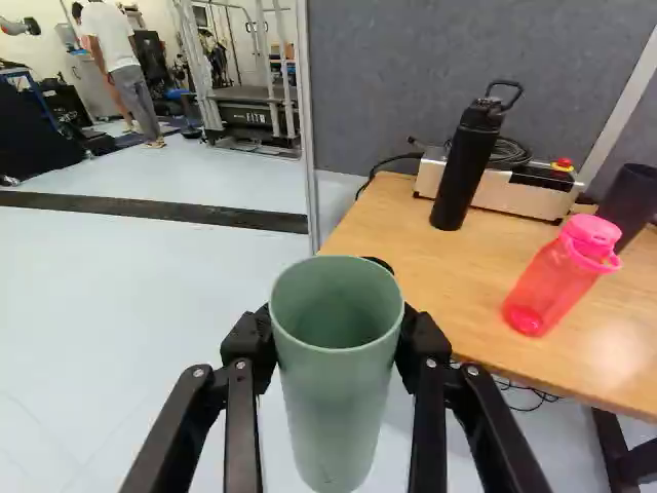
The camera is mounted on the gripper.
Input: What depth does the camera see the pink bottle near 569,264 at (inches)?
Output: Around 10.6 inches.
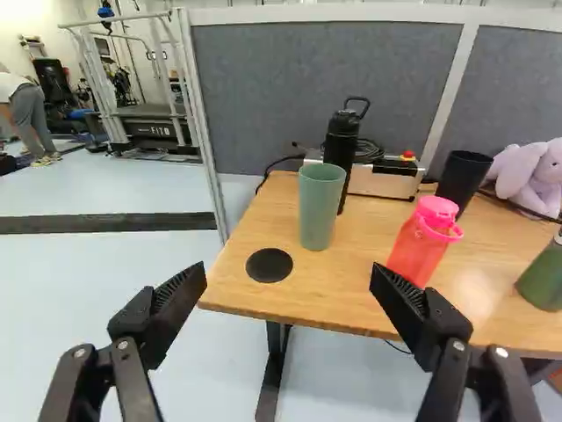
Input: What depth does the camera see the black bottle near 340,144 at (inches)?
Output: Around 18.5 inches.
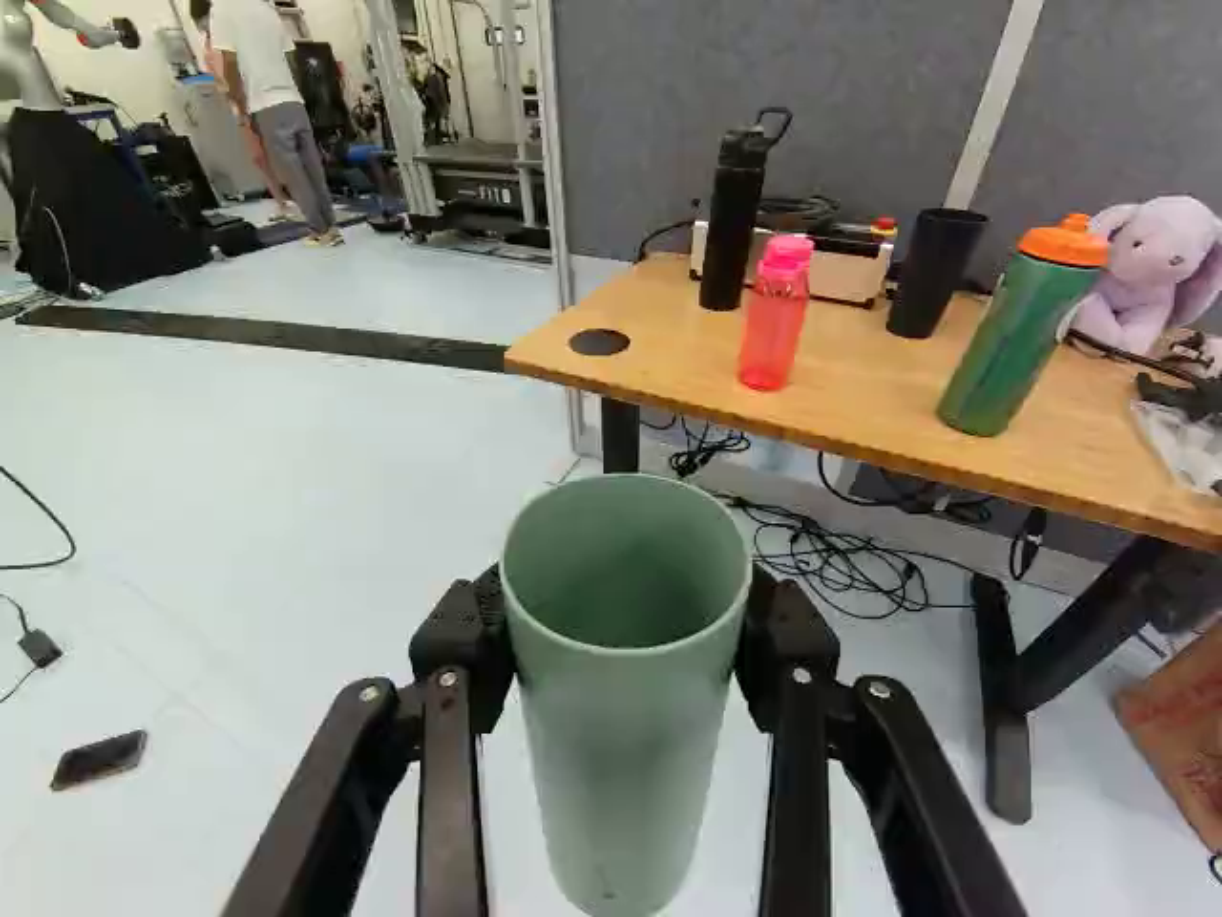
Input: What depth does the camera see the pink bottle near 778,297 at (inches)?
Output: Around 19.7 inches.
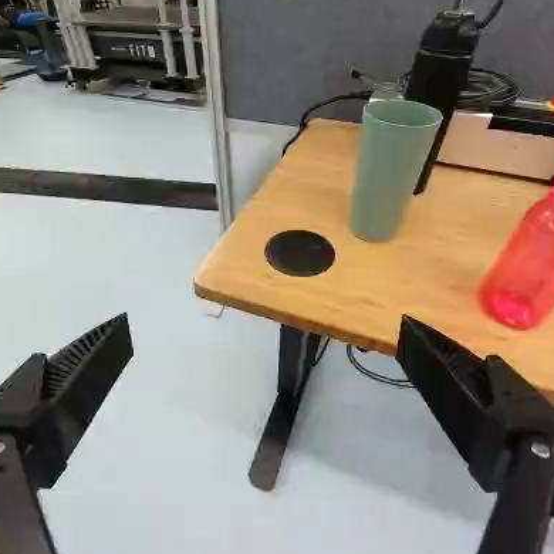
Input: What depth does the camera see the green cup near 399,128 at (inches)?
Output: Around 14.1 inches.
